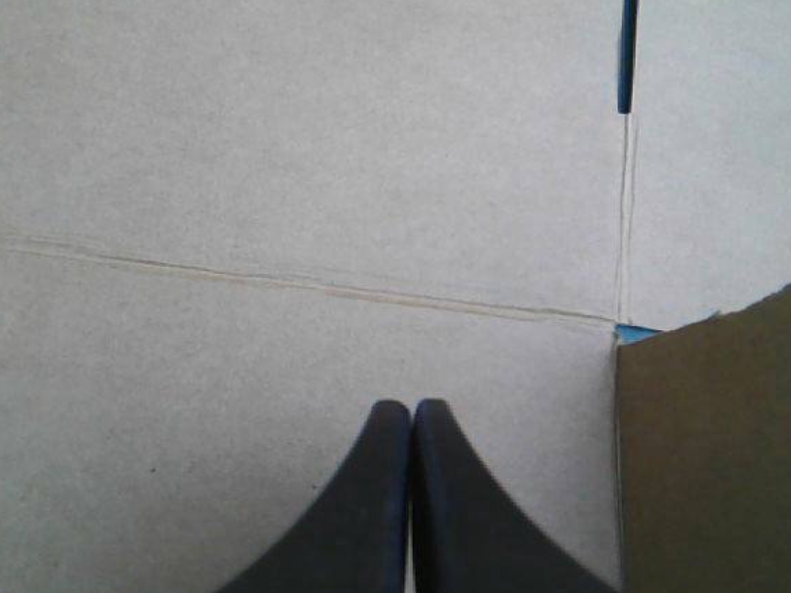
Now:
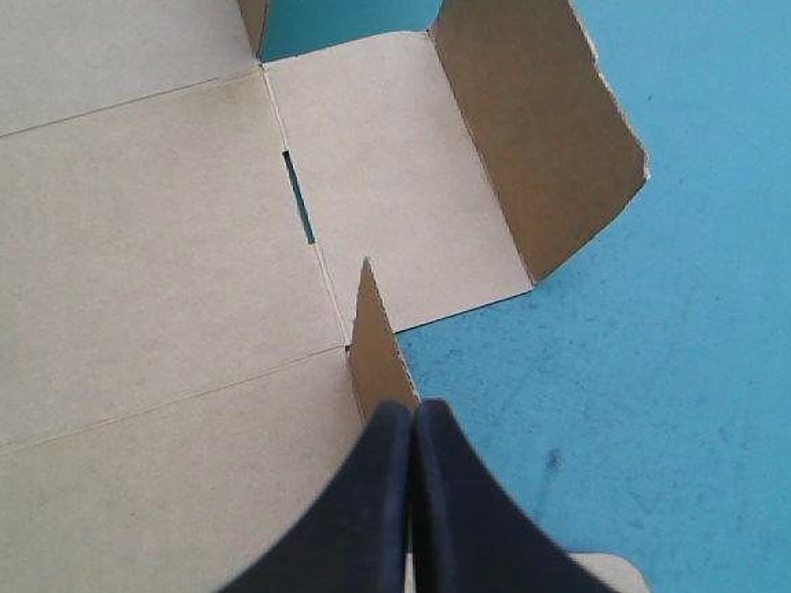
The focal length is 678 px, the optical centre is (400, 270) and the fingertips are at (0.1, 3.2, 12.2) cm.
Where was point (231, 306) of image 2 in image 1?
[446, 160]
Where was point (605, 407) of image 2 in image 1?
out of view
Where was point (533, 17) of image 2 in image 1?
out of view
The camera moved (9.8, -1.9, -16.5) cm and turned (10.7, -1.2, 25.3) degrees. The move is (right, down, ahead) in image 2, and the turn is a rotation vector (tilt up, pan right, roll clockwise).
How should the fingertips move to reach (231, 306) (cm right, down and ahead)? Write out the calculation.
In image 1: (446, 160)
Lens distortion: small
Corrected for the turn = (446, 160) rotated by (-10.7, 1.2, -25.3) degrees = (436, 271)
Shift in x = 436 - 231 = 205 px
Pixels from centre = 436 - 400 = 36 px
Depth = (focal length × move right - pixels from centre × move ahead) / shift = (678 × 9.8 - 36 × (-16.5)) / 205 = (6644.4 - (-594)) / 205 = 7238.4 / 205 = 35.3 cm
Right of the camera = (x - centre x) × depth / focal length = (231 - 400) × 35.3 / 678 = -8.8 cm
Down from the camera = (y - centre y) × depth / focal length = (306 - 270) × 35.3 / 678 = 1.9 cm
From the fingertips = (right, down, depth) - fingertips = (-8.8, 1.9, 35.3) - (0.1, 3.2, 12.2) = (-8.9, -1.3, 23.1) cm
Would the fingertips close on that exact spot? no
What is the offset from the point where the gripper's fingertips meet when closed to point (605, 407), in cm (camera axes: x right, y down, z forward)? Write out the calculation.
In image 1: out of view, so can't triangulate
Depth ≈ 33.2 cm
Right of the camera = (x - centre x) × depth / focal length = (605 - 400) × 33.2 / 678 = 10.0 cm
Down from the camera = (y - centre y) × depth / focal length = (407 - 270) × 33.2 / 678 = 6.7 cm
From the fingertips = (right, down, depth) - fingertips = (10.0, 6.7, 33.2) - (0.1, 3.2, 12.2) = (9.9, 3.5, 21.0) cm
Would the fingertips close on that exact spot? no
